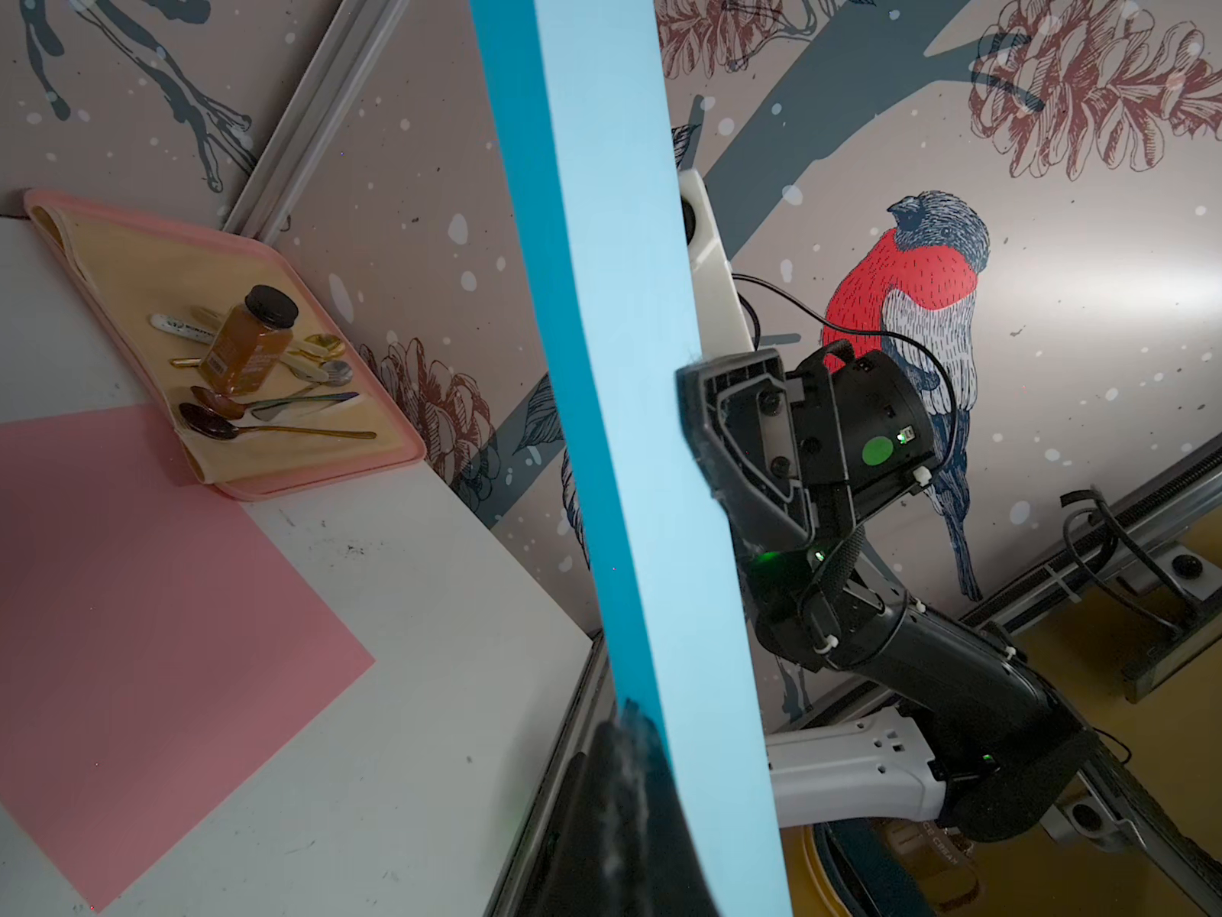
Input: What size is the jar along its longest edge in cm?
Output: 11.1 cm
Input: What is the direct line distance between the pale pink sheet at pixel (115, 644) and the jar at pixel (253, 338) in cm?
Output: 27.0 cm
